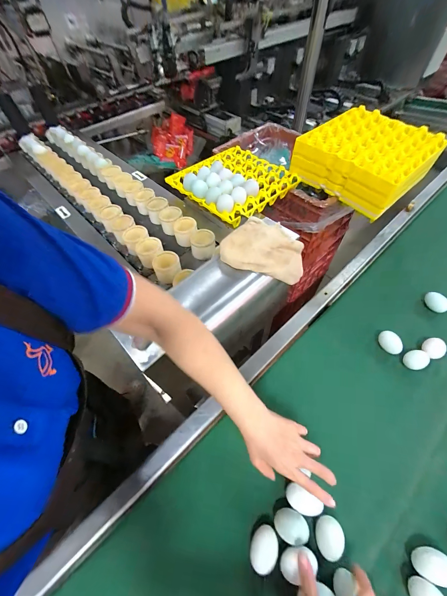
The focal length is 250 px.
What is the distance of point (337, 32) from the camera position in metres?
1.550

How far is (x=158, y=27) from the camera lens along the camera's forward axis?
1.239 metres

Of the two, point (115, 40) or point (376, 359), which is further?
point (115, 40)

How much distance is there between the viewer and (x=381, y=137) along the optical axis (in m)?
0.659

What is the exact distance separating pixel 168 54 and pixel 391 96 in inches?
58.25

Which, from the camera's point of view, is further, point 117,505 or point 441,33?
point 441,33

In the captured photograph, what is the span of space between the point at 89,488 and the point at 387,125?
43.86 inches

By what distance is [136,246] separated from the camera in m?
0.583

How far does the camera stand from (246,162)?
2.556 feet

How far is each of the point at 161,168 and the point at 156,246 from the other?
1231mm

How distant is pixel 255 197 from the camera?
26.77 inches

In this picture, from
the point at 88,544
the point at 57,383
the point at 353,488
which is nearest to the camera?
the point at 57,383

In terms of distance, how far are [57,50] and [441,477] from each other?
1992 mm

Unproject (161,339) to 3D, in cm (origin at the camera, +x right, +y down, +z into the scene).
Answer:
(-8.4, 5.7, 33.5)

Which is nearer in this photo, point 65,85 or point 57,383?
point 57,383

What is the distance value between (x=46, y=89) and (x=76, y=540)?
62.71 inches

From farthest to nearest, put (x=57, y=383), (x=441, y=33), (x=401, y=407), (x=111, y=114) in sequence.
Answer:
(x=441, y=33) → (x=111, y=114) → (x=401, y=407) → (x=57, y=383)

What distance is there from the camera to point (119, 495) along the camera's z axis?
44.7 cm

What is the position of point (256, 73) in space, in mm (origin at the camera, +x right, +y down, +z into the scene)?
(189, -1298, 1422)

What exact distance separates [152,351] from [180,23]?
1733mm

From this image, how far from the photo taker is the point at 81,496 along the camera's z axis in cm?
44.0

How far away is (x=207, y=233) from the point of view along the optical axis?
622mm

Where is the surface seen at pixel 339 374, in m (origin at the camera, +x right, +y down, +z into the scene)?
(0.279, 0.185, 0.591)
